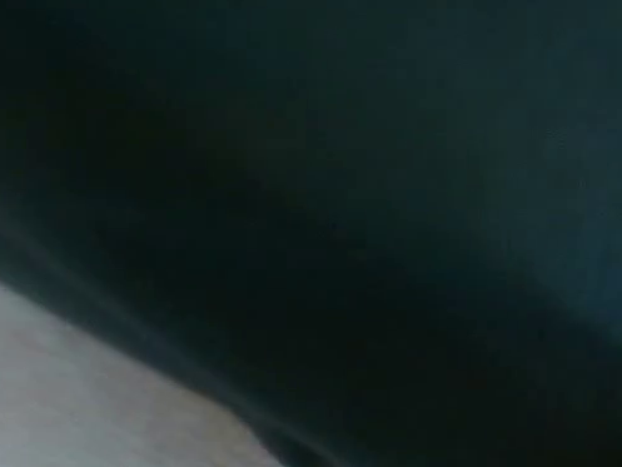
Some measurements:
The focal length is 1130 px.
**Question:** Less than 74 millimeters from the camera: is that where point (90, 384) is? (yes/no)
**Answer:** No

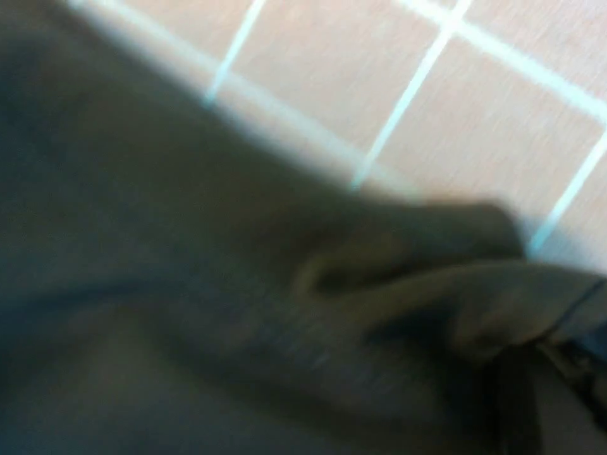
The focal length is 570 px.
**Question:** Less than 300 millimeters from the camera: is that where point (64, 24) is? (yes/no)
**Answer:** Yes

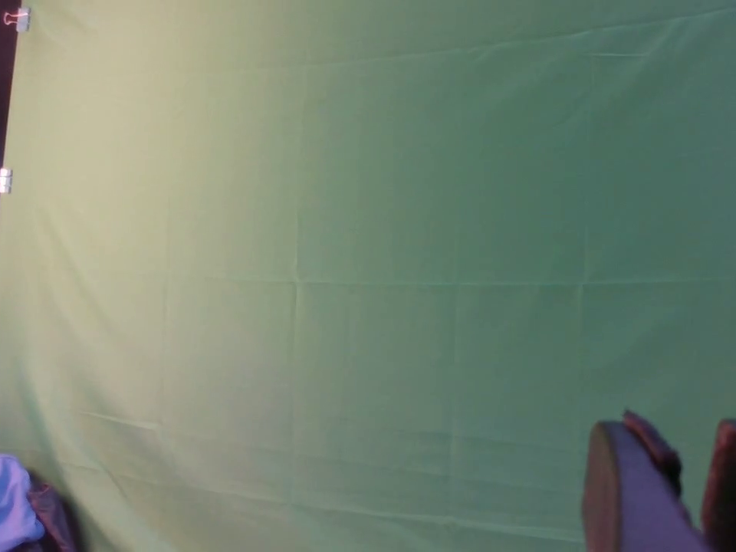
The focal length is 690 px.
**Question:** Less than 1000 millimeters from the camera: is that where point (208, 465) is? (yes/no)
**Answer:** Yes

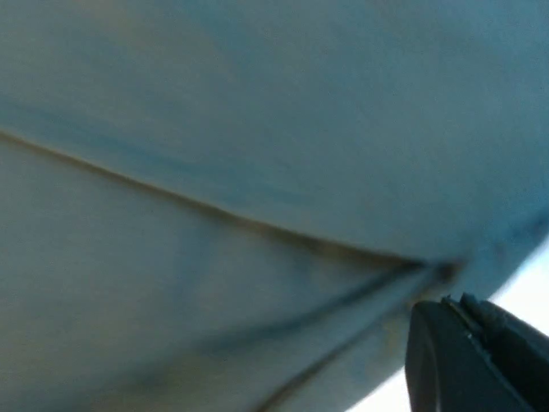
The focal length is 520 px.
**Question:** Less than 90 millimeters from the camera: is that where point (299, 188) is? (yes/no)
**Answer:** No

